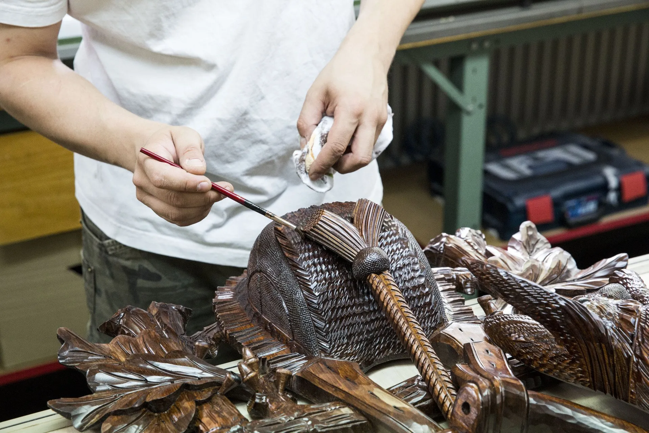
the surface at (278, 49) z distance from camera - 1.29 m
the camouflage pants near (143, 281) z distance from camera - 1.35 m
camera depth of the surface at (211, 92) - 1.28 m
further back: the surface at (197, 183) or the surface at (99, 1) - The surface at (99, 1)
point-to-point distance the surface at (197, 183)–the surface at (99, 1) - 0.31 m
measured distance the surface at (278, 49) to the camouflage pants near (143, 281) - 0.36 m
